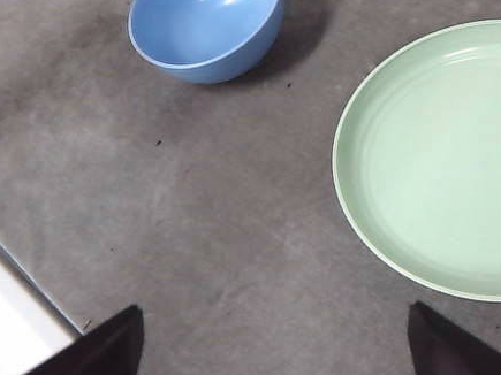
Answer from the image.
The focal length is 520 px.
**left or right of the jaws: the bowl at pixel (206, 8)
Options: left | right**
left

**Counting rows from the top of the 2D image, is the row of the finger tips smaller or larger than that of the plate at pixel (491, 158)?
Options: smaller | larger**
larger

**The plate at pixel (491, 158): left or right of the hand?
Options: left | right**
right

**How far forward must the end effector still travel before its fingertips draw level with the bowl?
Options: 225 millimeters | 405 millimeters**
405 millimeters

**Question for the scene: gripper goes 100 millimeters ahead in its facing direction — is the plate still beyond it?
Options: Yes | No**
Yes

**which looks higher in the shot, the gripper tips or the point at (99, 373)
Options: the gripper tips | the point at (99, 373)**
the gripper tips

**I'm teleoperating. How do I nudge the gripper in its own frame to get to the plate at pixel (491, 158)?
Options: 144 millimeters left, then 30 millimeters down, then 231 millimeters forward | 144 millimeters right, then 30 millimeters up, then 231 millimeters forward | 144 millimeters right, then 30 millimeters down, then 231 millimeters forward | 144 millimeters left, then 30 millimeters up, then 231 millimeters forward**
144 millimeters right, then 30 millimeters down, then 231 millimeters forward

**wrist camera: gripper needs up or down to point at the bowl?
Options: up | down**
up

